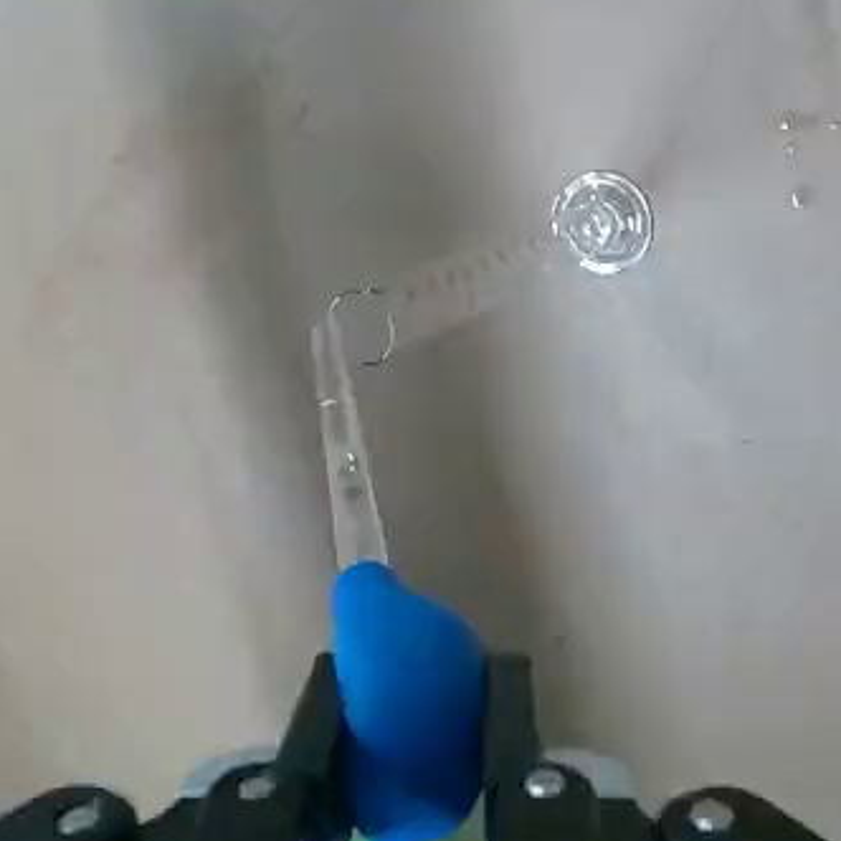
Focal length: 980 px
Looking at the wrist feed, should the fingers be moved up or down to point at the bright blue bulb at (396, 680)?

Up

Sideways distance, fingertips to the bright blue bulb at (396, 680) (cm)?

0.3 centimetres left

